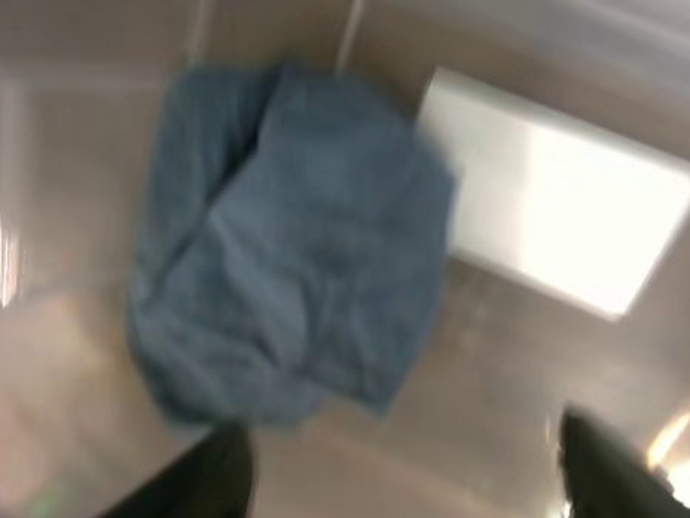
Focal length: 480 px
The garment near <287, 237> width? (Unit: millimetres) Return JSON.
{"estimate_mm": 144}

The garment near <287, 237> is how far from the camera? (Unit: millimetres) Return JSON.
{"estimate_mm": 204}

